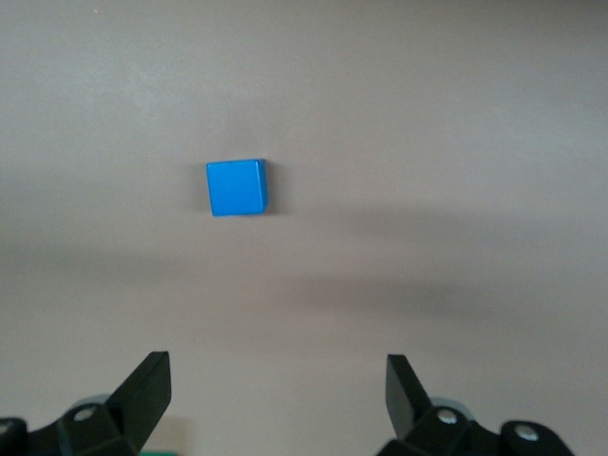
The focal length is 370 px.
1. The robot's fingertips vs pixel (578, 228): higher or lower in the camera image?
lower
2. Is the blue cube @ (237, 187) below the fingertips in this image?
no
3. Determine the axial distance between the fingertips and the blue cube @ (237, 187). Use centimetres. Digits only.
18.5
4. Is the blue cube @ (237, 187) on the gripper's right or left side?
left
